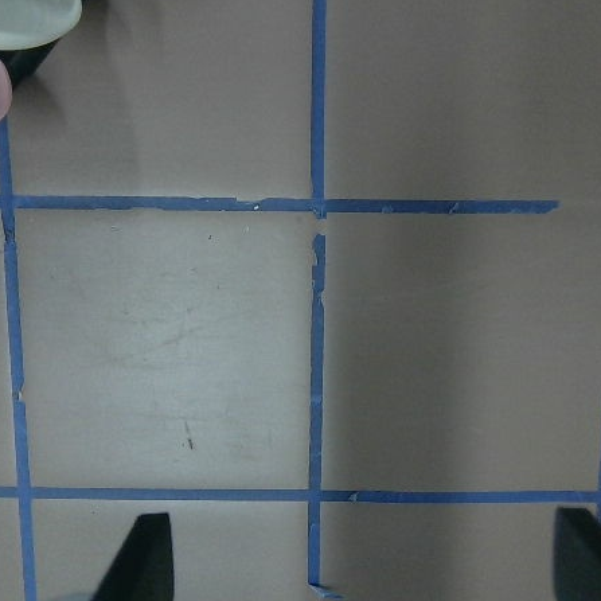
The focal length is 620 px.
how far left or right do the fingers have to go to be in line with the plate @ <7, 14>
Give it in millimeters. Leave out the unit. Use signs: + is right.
-169
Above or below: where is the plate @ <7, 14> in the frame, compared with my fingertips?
above
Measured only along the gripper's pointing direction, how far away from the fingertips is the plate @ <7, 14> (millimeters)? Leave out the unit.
181
